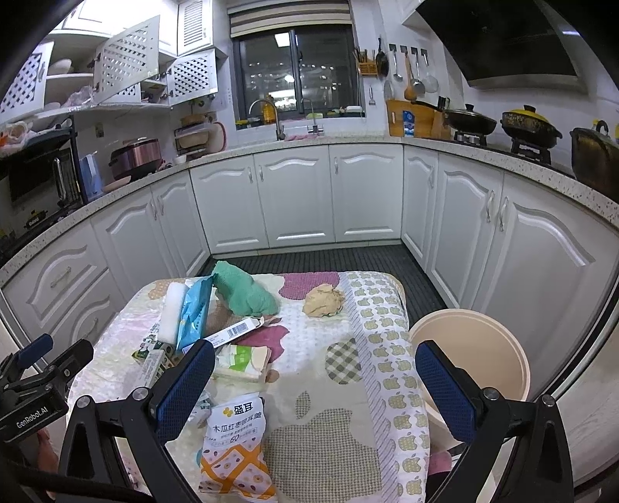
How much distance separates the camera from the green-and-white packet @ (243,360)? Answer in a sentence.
The estimated depth of the green-and-white packet @ (243,360) from the camera is 0.285 m.

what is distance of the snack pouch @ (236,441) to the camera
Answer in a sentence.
The snack pouch @ (236,441) lies at roughly 0.183 m from the camera.

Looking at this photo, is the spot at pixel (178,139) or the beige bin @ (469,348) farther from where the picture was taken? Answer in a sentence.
Out of the spot at pixel (178,139) and the beige bin @ (469,348), the one further from the camera is the spot at pixel (178,139).

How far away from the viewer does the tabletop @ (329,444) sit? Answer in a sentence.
Relative to the camera, the tabletop @ (329,444) sits at a depth of 0.201 m.

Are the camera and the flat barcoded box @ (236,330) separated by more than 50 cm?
no

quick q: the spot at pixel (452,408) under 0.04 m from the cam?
no

